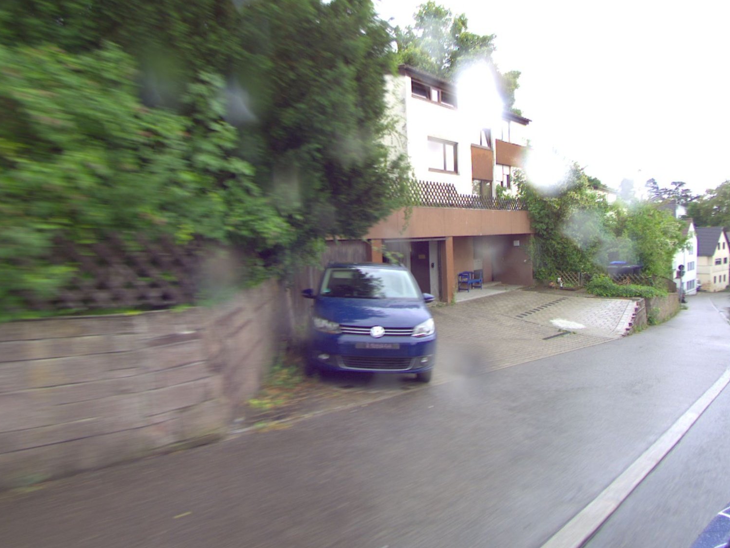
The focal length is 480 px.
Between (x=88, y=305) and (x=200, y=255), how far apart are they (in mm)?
917

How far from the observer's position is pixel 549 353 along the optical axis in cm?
954

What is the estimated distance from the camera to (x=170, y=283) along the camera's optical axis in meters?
3.78

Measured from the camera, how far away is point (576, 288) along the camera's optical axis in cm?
1997

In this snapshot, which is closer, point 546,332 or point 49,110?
point 49,110

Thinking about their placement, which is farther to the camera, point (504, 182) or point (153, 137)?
point (504, 182)

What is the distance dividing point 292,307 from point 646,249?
1683 centimetres

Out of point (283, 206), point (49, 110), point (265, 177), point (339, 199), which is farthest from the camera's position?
point (339, 199)

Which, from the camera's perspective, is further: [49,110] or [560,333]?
[560,333]

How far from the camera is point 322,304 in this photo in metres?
6.37

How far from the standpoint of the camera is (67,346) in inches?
128

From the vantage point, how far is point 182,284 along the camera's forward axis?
12.9 feet

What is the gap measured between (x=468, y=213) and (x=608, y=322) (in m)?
5.57

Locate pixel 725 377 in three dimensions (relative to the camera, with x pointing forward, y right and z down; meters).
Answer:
(8.07, 5.87, 1.63)

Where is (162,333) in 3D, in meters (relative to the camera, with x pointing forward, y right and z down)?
(3.70, -1.58, 0.44)

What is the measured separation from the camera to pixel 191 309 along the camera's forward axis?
3.87m

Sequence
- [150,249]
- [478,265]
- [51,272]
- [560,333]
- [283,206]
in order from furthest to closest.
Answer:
[478,265]
[560,333]
[283,206]
[150,249]
[51,272]

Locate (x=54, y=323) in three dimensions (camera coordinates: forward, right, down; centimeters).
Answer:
(319, -211, 33)

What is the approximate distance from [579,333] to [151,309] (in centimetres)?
1232

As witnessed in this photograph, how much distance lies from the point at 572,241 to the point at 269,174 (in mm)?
18215

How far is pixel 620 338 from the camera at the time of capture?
1270 centimetres

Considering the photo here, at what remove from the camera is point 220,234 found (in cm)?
450

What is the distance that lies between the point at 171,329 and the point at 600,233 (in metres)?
22.0
